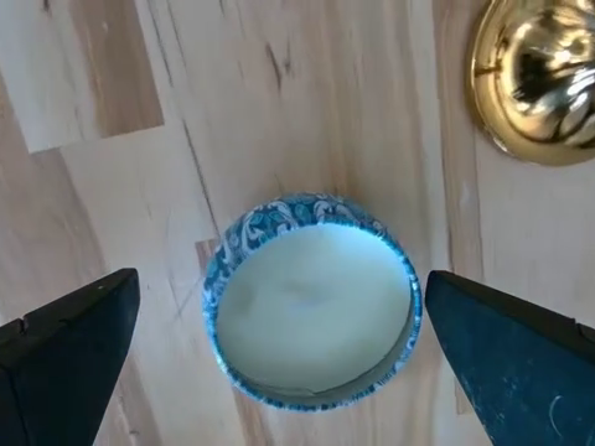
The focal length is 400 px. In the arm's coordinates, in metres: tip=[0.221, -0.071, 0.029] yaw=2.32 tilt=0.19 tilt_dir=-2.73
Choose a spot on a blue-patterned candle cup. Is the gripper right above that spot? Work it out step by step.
Blue-patterned candle cup: at (314, 302)
Going straight down, the gripper lands at: (286, 296)
Gap right in the picture: about 0.008 m
Gap up in the picture: about -0.003 m
Picture right, in the arm's axes = (cos(yaw), sin(yaw)) = (cos(2.32), sin(2.32)) = (-0.681, 0.732)
Picture up, in the arm's axes = (-sin(yaw), cos(yaw)) = (-0.732, -0.681)
Move = gap right * picture right + gap up * picture up = 0.008 * (-0.681, 0.732) + (-0.003) * (-0.732, -0.681) = (-0.003, 0.008) m
New position = tip + move = (0.221, -0.071) + (-0.003, 0.008) = (0.218, -0.063) m
Distance to move = sqrt((-0.003)^2 + 0.008^2) = 0.009 m
Lined up (within 0.02 m)? 0.009 < 0.02, so yes
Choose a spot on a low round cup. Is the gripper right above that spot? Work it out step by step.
Low round cup: at (298, 211)
Going straight down, the gripper lands at: (286, 296)
Gap right in the picture: about 0.003 m
Gap up in the picture: about 0.023 m
Picture right, in the arm's axes = (cos(yaw), sin(yaw)) = (cos(2.32), sin(2.32)) = (-0.681, 0.732)
Picture up, in the arm's axes = (-sin(yaw), cos(yaw)) = (-0.732, -0.681)
Move = gap right * picture right + gap up * picture up = 0.003 * (-0.681, 0.732) + 0.023 * (-0.732, -0.681) = (-0.019, -0.013) m
New position = tip + move = (0.221, -0.071) + (-0.019, -0.013) = (0.202, -0.084) m
Distance to move = sqrt((-0.019)^2 + (-0.013)^2) = 0.023 m
Lined up (within 0.02 m)? 0.023 >= 0.02, so no
